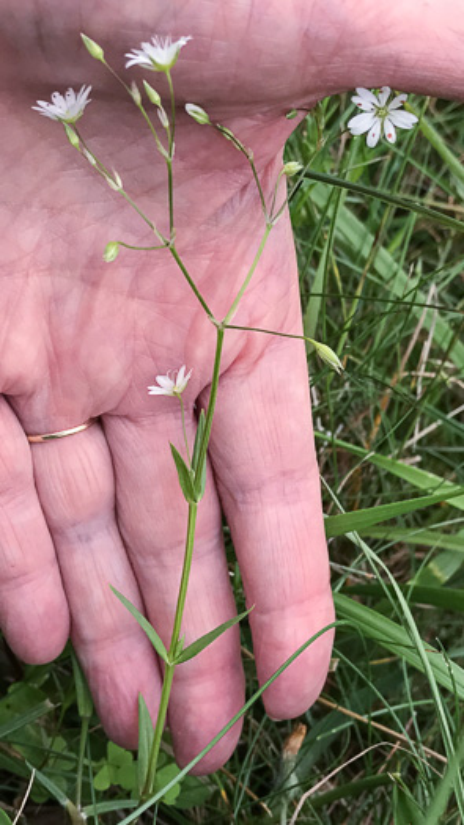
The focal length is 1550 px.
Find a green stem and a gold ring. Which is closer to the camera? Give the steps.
Green stem: at (170, 656), depth: about 30.9 cm
Gold ring: at (60, 432), depth: about 37.1 cm
Depths: 30.9 < 37.1
Closer: green stem
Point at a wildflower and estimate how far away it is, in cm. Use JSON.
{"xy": [379, 115], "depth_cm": 33.1}
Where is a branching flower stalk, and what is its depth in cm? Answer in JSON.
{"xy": [176, 387], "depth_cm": 31.2}
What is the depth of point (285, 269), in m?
0.36
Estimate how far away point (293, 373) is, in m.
0.36
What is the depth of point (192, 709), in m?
0.37
